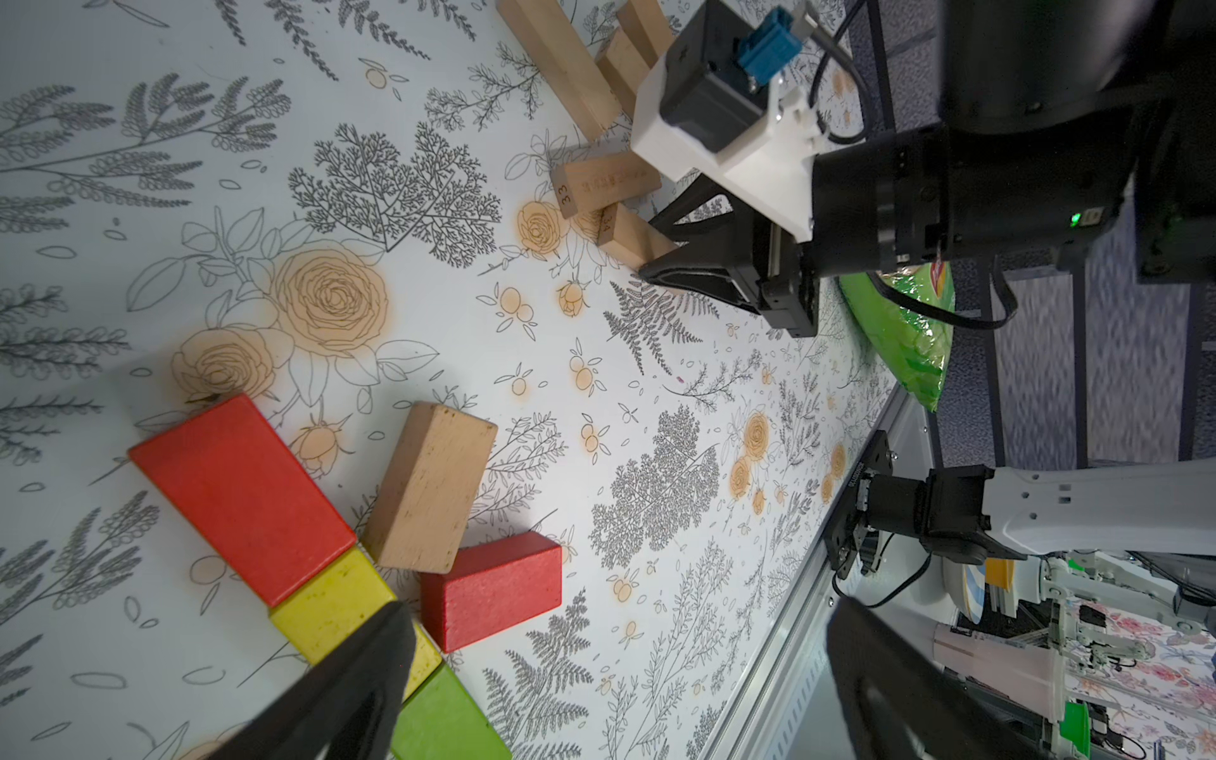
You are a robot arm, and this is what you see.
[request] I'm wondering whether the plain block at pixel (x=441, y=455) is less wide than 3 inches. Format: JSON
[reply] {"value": true}
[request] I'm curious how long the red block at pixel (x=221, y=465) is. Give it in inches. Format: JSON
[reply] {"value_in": 2.3}
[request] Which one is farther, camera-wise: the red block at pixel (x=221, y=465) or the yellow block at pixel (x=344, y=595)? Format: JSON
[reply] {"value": "yellow block"}
